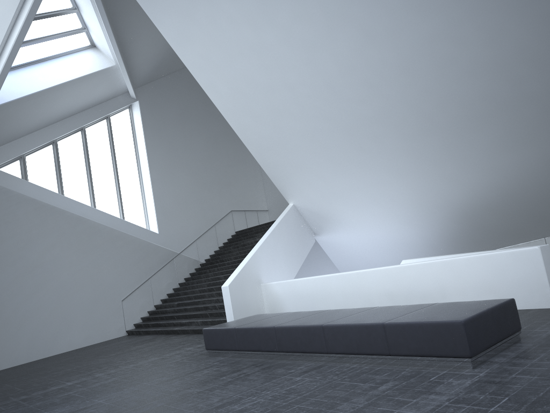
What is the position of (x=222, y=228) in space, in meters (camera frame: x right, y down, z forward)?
(-2.59, 1.10, 23.55)

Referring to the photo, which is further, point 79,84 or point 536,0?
point 79,84

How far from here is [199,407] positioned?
6.02m

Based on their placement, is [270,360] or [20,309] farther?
[20,309]

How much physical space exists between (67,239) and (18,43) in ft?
23.1

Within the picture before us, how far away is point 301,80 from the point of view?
11.6 m

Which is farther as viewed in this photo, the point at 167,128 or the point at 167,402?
the point at 167,128

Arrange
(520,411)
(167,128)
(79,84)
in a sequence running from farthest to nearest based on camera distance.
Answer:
1. (167,128)
2. (79,84)
3. (520,411)

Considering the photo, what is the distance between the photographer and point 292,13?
9.88 metres

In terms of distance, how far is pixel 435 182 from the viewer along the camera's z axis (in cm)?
1252

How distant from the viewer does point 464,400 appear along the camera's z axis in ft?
15.0

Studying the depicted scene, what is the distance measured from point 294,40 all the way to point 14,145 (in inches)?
410

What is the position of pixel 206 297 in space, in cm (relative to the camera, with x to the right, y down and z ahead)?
(-241, 319, 1678)

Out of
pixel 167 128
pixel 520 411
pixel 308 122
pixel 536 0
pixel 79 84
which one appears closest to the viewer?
pixel 520 411

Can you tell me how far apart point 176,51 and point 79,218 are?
24.3 feet

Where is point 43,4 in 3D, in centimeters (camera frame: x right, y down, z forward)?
(-668, -582, 1373)

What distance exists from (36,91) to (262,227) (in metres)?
11.0

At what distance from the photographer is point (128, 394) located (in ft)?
24.7

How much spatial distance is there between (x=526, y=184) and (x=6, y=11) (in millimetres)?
12822

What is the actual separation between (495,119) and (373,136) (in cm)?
313

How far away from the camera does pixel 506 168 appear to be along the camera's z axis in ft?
35.3

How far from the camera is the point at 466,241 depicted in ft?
47.0

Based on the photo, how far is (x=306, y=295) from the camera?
1291 centimetres
